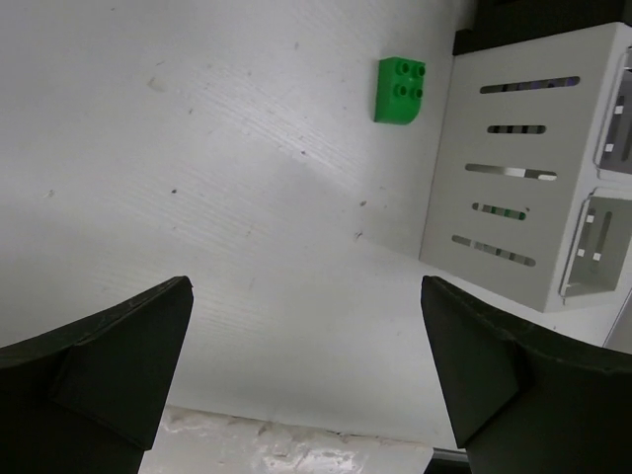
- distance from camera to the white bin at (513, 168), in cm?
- about 28.8 cm
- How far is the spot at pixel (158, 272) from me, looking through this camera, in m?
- about 0.259 m
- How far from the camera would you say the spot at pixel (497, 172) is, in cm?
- about 30.0 cm
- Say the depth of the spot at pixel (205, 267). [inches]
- about 10.8 in
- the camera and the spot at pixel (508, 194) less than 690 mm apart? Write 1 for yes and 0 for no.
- 1
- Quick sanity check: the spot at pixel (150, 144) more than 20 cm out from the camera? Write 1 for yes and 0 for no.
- 1
